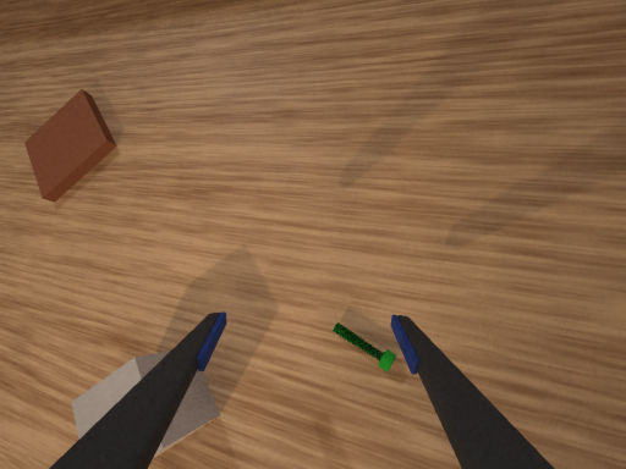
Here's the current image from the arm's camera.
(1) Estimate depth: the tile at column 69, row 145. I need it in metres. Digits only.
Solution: 0.250
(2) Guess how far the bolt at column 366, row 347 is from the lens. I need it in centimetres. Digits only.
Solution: 14.5
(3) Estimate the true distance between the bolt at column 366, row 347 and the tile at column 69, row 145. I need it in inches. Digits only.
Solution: 11.5
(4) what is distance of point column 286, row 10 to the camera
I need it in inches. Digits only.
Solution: 8.9
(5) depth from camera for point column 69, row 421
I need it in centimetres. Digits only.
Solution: 19.4
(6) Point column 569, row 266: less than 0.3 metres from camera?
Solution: Yep
